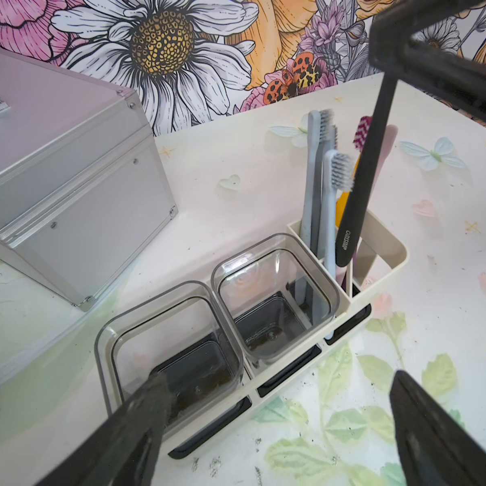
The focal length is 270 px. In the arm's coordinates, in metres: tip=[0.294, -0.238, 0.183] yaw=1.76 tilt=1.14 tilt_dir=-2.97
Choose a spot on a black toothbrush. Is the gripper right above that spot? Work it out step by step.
Black toothbrush: pixel (359, 177)
Where the gripper would land: (275, 435)
Offset right in the picture: about 0.044 m
Offset up in the picture: about 0.103 m
Picture right, in the arm's axes = (cos(yaw), sin(yaw)) = (cos(1.76), sin(1.76)) = (-0.188, 0.982)
Picture up, in the arm's axes = (-sin(yaw), cos(yaw)) = (-0.982, -0.188)
Move = offset right * picture right + offset up * picture up = 0.044 * (-0.188, 0.982) + 0.103 * (-0.982, -0.188) = (-0.109, 0.024) m
Goal = tip + move = (0.294, -0.238) + (-0.109, 0.024) = (0.185, -0.214) m
Length of the move = sqrt((-0.109)^2 + 0.024^2) = 0.112 m
Lined up (within 0.02 m)? 0.112 >= 0.02, so no
